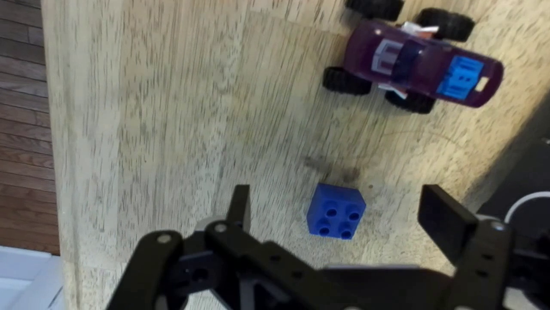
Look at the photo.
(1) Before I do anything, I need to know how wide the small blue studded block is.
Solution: 37 mm
